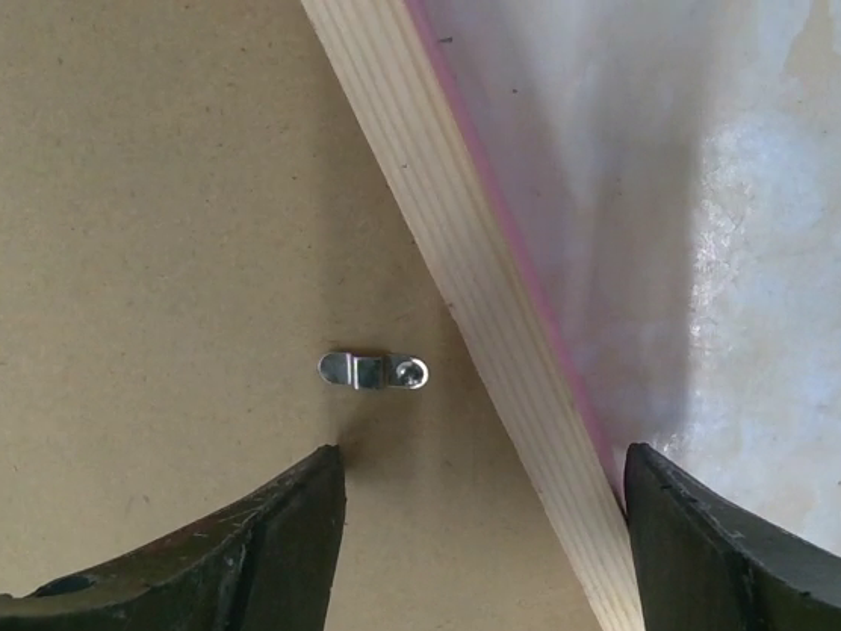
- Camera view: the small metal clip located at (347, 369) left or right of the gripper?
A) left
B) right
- A
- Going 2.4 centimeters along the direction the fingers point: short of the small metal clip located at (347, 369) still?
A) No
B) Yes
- A
